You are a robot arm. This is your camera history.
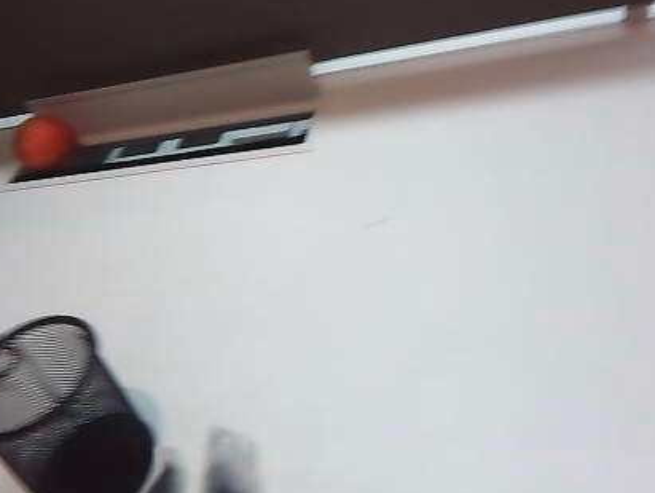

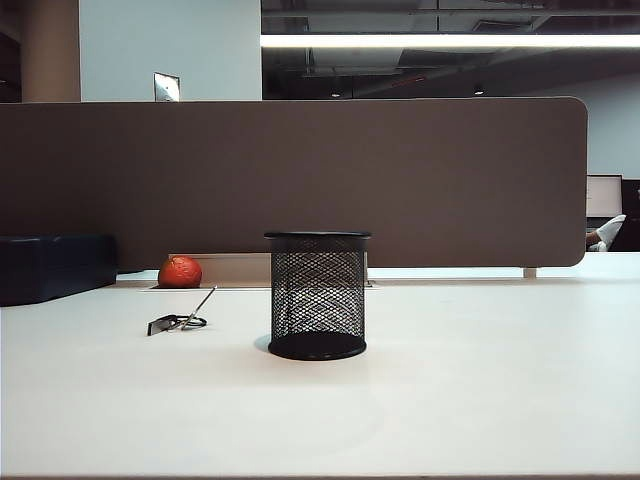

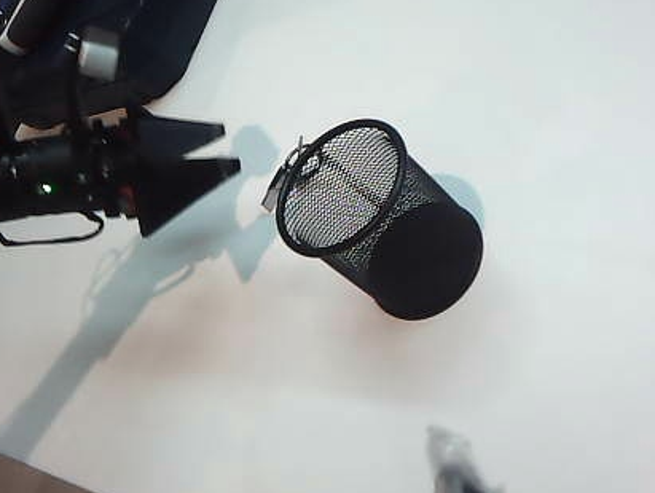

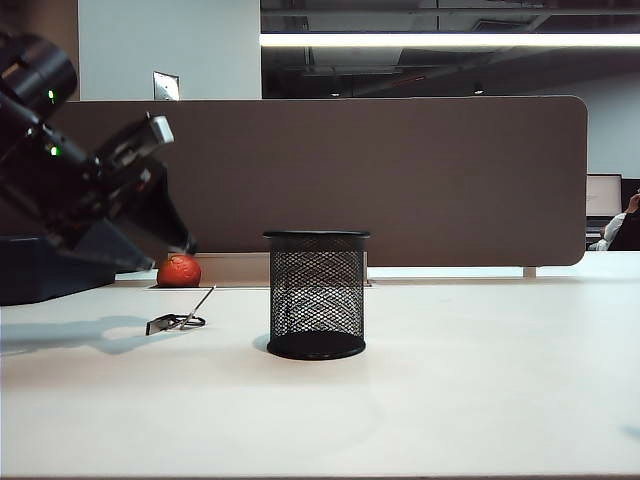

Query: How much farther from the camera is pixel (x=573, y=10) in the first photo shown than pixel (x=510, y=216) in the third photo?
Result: 25.1 centimetres
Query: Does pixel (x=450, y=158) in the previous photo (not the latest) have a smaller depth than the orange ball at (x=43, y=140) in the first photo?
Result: Yes
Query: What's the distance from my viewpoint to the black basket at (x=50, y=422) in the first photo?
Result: 39.5 centimetres
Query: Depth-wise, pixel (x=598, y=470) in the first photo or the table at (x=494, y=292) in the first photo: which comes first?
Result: Pixel (x=598, y=470) in the first photo
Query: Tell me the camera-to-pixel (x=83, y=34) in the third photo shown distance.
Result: 46.7 centimetres
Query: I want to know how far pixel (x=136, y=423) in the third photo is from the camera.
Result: 58.7 centimetres
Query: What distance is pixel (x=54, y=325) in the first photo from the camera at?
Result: 44.8 centimetres
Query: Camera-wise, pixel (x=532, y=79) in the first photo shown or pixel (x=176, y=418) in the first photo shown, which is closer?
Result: Pixel (x=176, y=418) in the first photo shown
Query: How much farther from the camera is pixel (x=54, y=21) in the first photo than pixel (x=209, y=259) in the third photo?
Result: 17.7 centimetres
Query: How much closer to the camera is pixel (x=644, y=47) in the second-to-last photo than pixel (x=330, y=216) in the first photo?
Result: 16.3 centimetres
